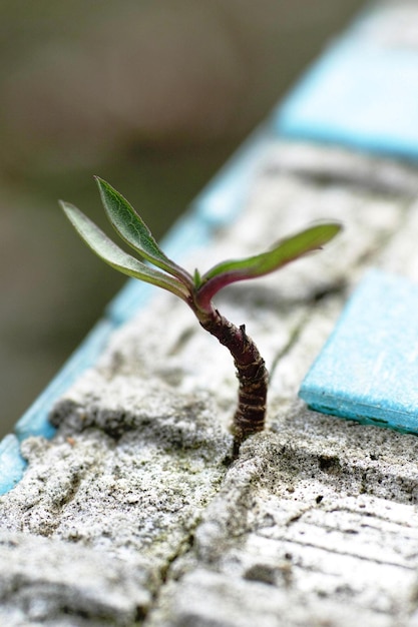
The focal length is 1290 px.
closer one (the green leaf at (267,258), the spot at pixel (367,236)): green leaf at (267,258)
viewer distance to the reddish purple stem at (244,374) (cm): 28.8
depth to the young plant sprout (cm): 27.0
the spot at pixel (259,453) distance from lens (cm): 28.6
